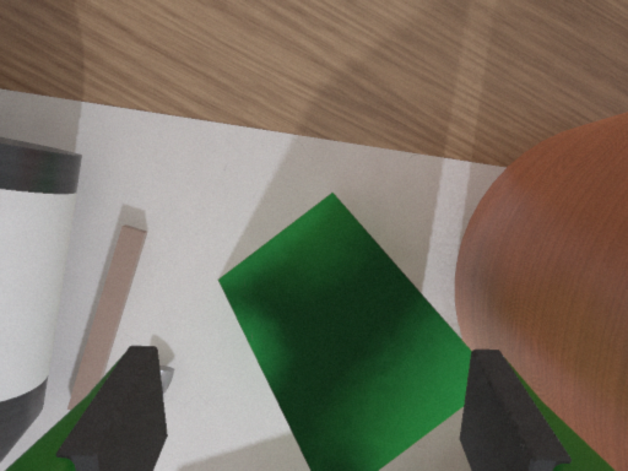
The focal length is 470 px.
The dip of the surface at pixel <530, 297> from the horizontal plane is 86°.
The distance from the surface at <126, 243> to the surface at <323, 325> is 9.5 cm.
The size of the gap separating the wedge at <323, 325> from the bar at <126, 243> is 3.6 cm.
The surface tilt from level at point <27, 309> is 62°.
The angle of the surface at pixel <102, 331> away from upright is 90°.
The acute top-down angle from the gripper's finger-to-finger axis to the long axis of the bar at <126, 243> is 72°.
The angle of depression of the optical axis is 81°.
